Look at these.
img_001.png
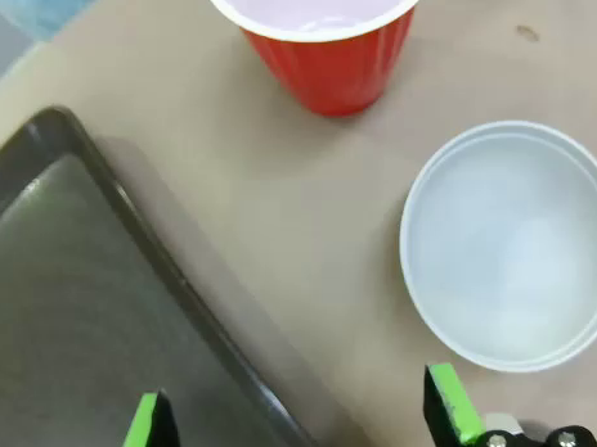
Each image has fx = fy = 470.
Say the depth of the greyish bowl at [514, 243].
24.2 cm

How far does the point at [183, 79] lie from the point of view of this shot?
26.1 cm

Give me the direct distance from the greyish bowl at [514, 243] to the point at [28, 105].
30.6 cm

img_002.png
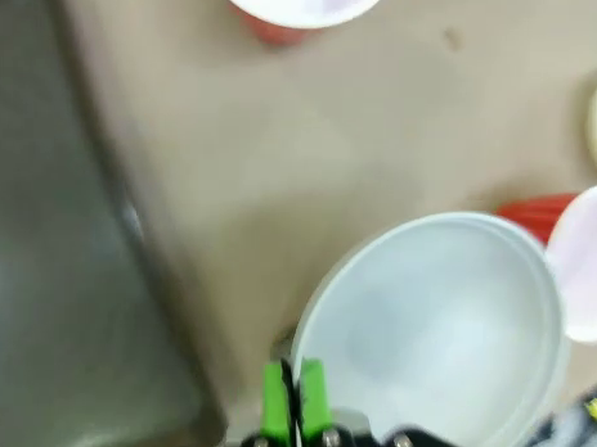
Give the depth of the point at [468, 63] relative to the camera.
34.6 cm

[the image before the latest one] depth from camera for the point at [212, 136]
25.4 cm

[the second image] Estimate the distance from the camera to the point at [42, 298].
29.2 cm

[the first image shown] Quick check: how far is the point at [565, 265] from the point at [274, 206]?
16.4 cm

